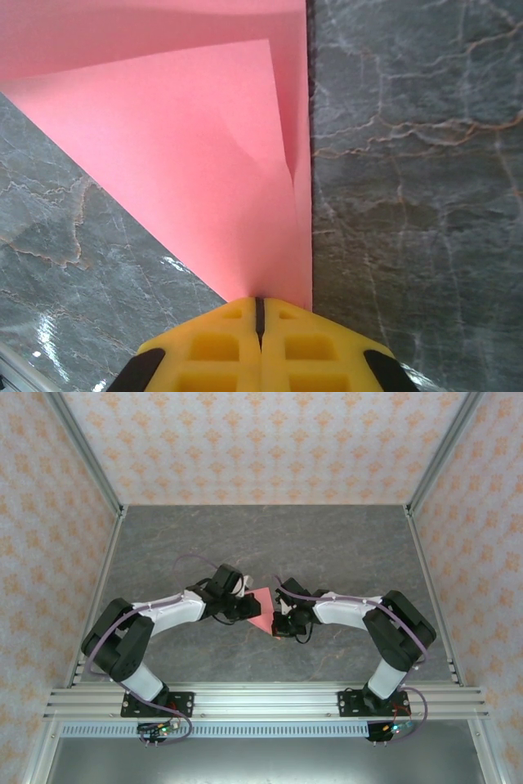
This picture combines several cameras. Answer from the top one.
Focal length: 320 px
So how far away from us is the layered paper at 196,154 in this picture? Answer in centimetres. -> 8.3 centimetres
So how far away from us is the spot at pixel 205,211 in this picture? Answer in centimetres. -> 8.8 centimetres
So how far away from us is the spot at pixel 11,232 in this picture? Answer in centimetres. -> 15.8 centimetres
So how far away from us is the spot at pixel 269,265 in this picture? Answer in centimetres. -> 8.5 centimetres
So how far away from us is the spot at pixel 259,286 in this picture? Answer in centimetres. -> 8.9 centimetres
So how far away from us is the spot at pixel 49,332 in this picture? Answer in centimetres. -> 18.2 centimetres
